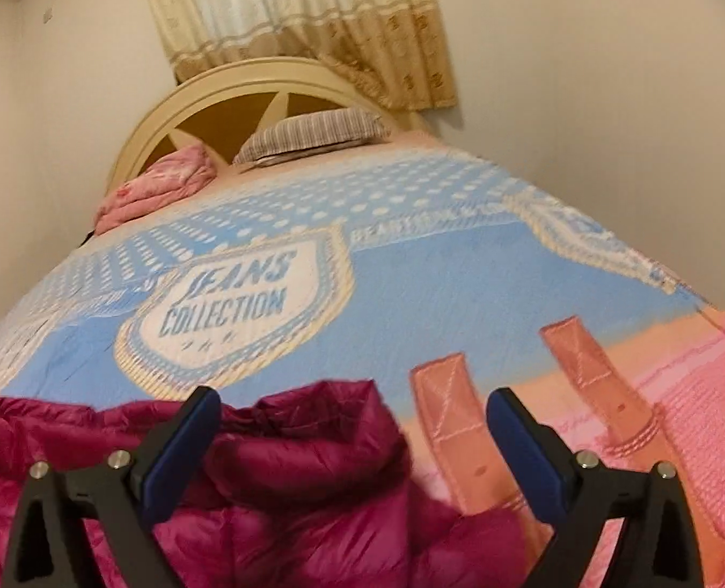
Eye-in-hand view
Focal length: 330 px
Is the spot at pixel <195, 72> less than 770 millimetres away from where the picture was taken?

no

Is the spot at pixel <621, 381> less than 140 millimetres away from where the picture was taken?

no

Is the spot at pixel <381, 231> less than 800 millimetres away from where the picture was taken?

yes

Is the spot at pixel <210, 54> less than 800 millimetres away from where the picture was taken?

no

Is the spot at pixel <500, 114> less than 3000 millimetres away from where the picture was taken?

yes

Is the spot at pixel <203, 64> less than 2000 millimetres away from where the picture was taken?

yes

